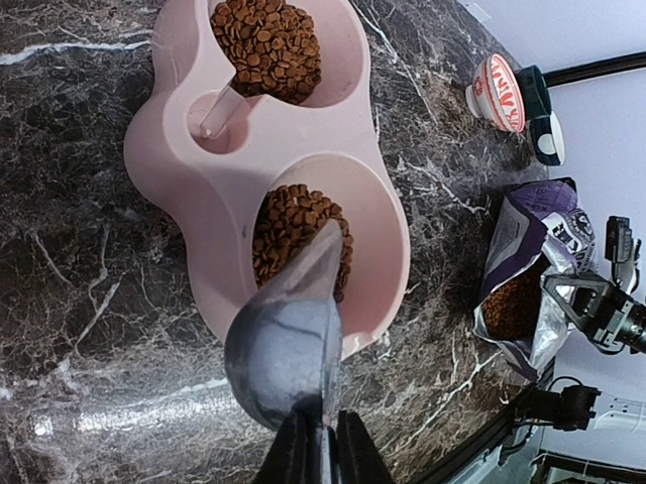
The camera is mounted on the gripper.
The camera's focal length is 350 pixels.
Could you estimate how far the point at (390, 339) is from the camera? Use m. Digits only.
0.310
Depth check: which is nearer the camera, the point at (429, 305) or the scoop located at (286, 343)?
scoop located at (286, 343)
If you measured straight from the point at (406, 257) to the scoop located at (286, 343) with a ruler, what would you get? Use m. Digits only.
0.175
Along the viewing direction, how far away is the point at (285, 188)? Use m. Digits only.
0.236
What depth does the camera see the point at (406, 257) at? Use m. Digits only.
0.247
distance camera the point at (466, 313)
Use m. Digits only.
0.400
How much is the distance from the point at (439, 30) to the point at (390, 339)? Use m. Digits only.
0.412
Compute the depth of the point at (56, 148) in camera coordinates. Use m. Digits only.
0.153
